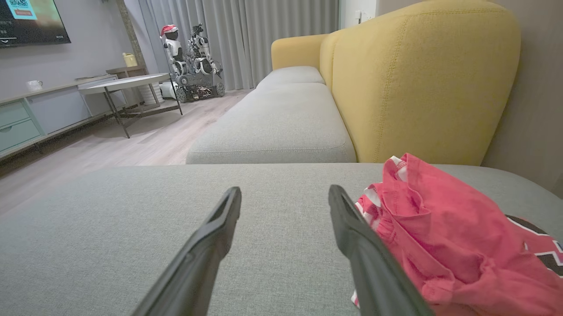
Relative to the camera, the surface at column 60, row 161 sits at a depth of 1.63m.
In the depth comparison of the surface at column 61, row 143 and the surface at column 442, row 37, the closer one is the surface at column 442, row 37.
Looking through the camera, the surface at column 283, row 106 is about 0.94m away.
